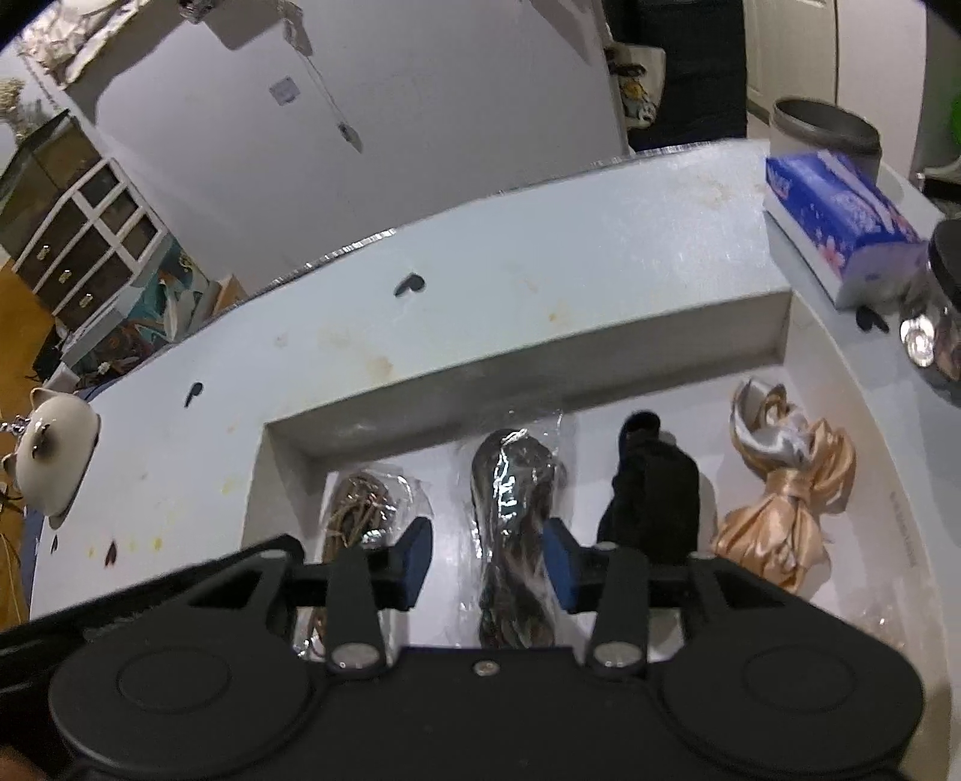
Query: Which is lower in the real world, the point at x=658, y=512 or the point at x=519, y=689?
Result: the point at x=658, y=512
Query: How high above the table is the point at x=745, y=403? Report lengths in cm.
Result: 3.0 cm
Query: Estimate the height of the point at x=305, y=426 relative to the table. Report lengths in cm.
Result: 3.9 cm
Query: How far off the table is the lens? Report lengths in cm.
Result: 21.7 cm
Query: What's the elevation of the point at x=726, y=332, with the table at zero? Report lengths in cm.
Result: 2.9 cm
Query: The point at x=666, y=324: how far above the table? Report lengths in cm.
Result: 4.2 cm
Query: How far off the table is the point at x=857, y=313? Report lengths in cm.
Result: 0.0 cm
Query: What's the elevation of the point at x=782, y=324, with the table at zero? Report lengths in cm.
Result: 2.7 cm
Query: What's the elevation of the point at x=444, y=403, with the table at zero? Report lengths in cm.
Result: 2.6 cm
